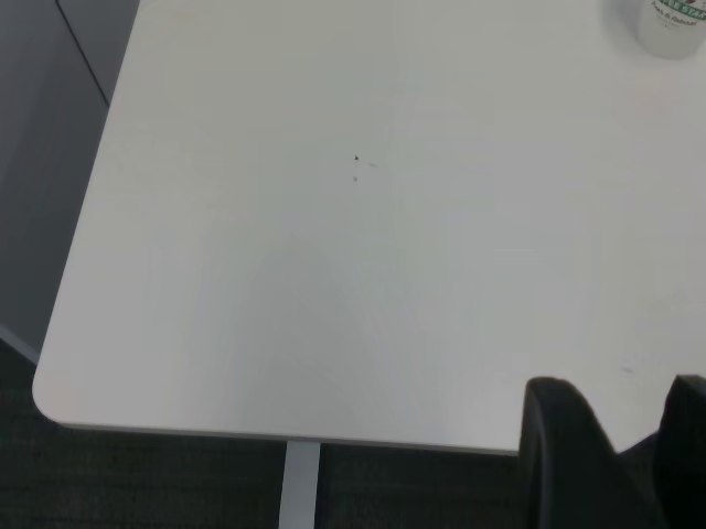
[request] Depth reading at pixel [53, 333]?
(1) 19.7 inches
(2) 12.0 inches
(3) 32.6 inches
[reply] (1)
[request] So how far away from us is pixel [141, 392] in this picture?
(1) 131.8 inches
(2) 69.0 inches
(3) 19.0 inches
(4) 36.2 inches
[reply] (3)
[request] How far does pixel [89, 462] lie from the point of view of this shot?
(1) 51.8 inches
(2) 115.0 inches
(3) 171.4 inches
(4) 77.2 inches
[reply] (1)
[request] How far do you reckon pixel [629, 239] is from pixel [53, 333]?
(1) 33.8 inches
(2) 17.4 inches
[reply] (2)
[request] What depth does the camera see pixel [629, 239] at?
(1) 20.8 inches
(2) 11.0 inches
[reply] (1)
[request] How far would I have to move to get from pixel [141, 392] to pixel [552, 112] in a straight line?
(1) 27.5 inches
(2) 15.8 inches
[reply] (2)
